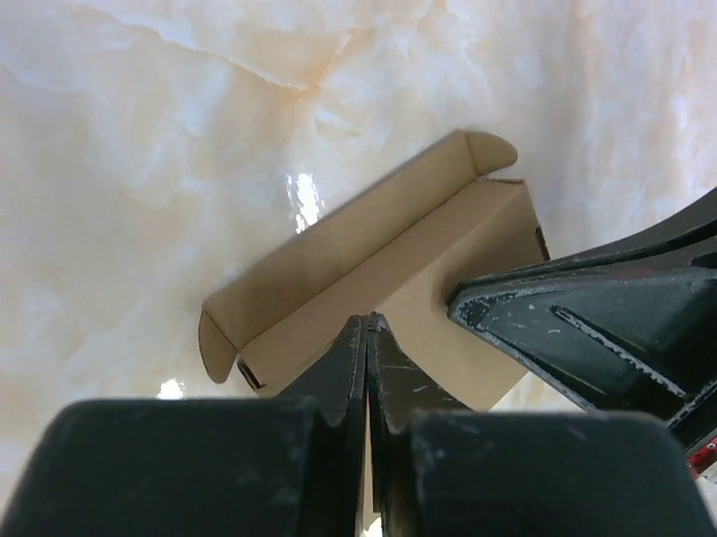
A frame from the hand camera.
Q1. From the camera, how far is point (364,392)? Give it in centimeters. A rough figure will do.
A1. The distance from the camera to point (364,392) is 9 centimeters.

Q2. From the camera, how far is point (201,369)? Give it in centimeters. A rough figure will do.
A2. The distance from the camera to point (201,369) is 16 centimeters.

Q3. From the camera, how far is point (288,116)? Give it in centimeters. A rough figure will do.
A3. The distance from the camera to point (288,116) is 15 centimeters.

